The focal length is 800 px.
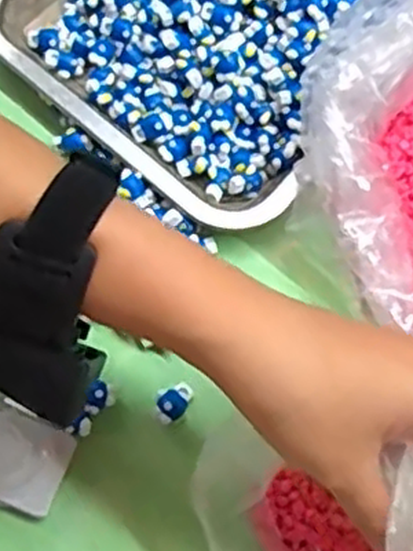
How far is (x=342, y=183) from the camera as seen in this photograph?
1.243 feet

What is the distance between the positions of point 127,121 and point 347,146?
12.6 cm

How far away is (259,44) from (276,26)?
1.3 centimetres

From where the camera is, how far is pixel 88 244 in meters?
0.276

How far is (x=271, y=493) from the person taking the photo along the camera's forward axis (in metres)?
0.381

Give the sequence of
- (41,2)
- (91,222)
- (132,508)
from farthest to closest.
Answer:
(41,2) > (132,508) > (91,222)

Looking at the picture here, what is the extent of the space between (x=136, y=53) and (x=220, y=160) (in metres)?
0.082

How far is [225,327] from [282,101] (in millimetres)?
187

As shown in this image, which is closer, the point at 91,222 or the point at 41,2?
the point at 91,222

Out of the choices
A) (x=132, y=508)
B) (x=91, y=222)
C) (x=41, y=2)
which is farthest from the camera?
(x=41, y=2)

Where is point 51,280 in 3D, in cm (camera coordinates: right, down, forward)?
(-5.4, 0.1, 27.9)

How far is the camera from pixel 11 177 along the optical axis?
0.277 metres

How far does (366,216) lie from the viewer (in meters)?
0.386

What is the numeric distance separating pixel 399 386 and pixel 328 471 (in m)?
0.041

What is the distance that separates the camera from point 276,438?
29.0 cm

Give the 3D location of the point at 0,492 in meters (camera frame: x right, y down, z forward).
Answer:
(-0.094, 0.099, 0.372)

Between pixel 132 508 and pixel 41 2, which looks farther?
pixel 41 2

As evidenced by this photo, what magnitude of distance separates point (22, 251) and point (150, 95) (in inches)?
7.53

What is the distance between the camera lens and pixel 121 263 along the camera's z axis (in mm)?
278

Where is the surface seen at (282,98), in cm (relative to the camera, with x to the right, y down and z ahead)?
(4.1, -9.6, 42.9)

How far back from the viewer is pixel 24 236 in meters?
0.273

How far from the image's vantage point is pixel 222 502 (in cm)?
36.3
